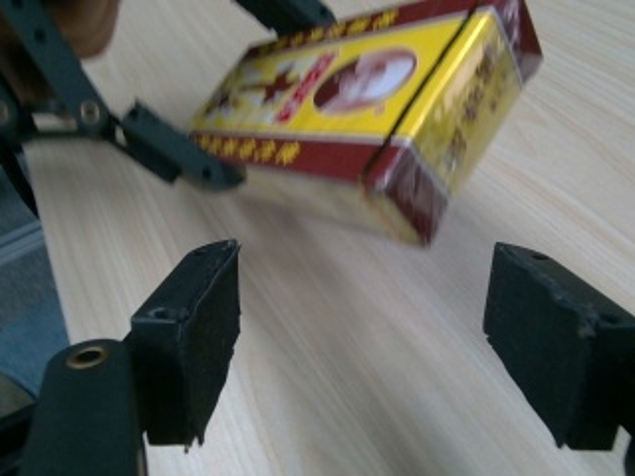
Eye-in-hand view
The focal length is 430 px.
<question>how far away is the carton at pixel [368, 110] from the camera in this shot
(Unit: cm)</question>
<answer>10.0 cm</answer>
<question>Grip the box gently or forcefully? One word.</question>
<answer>Gently</answer>
<question>depth from camera for the spot at [483, 348]
(Unit: cm)</question>
<answer>16.6 cm</answer>
<question>Work out how far the spot at [584, 70] is from the camera's viewpoint. (Unit: cm)</question>
<answer>25.0 cm</answer>
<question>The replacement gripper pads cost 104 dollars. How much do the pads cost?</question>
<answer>The replacement gripper pads cost 104 dollars.</answer>
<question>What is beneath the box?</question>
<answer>A light wood-grain surface</answer>
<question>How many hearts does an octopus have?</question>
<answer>An octopus has three hearts.</answer>
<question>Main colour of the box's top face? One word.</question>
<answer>Yellow</answer>
